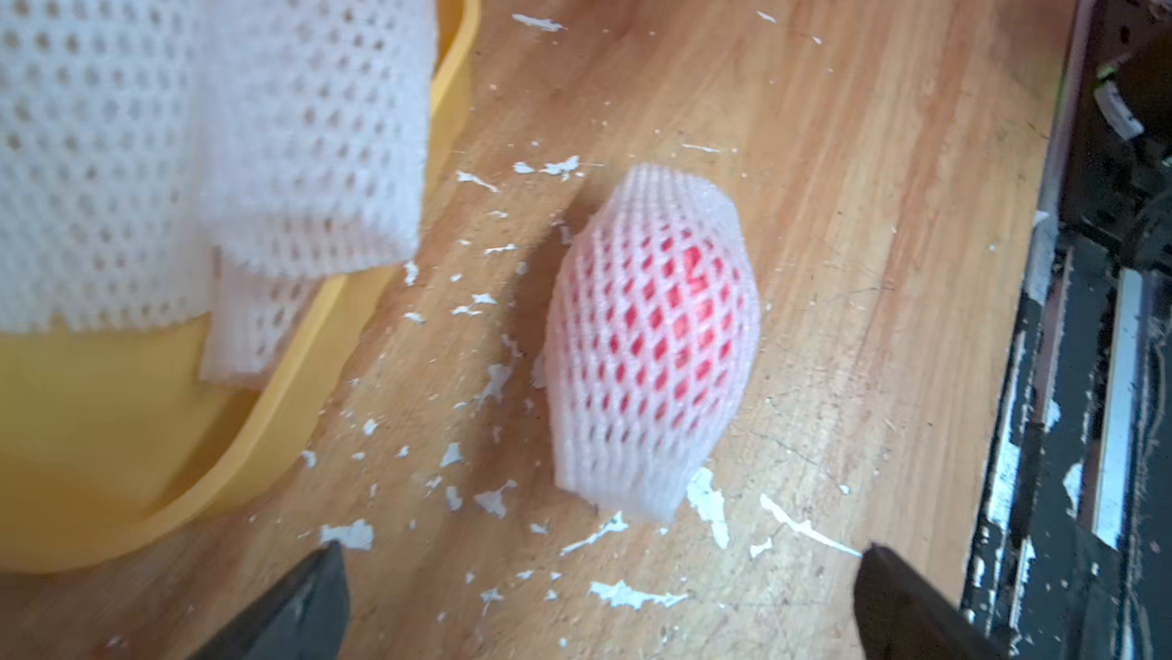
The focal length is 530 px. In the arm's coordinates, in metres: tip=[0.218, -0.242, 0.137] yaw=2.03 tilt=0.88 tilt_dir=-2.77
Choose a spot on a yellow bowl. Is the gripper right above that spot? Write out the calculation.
Yellow bowl: at (31, 452)
Going straight down, the gripper lands at: (573, 543)
Error right in the picture ≈ -0.200 m
Error up in the picture ≈ 0.030 m
Picture right, in the arm's axes = (cos(yaw), sin(yaw)) = (cos(2.03), sin(2.03)) = (-0.443, 0.896)
Picture up, in the arm's axes = (-sin(yaw), cos(yaw)) = (-0.896, -0.443)
Move = error right × picture right + error up × picture up = -0.200 × (-0.443, 0.896) + 0.030 × (-0.896, -0.443) = (0.062, -0.192) m
New position = tip + move = (0.218, -0.242) + (0.062, -0.192) = (0.280, -0.434) m
Distance to move = √(0.062² + (-0.192)²) = 0.202 m
Lined up (within 0.02 m)? 0.202 ≥ 0.02, so no
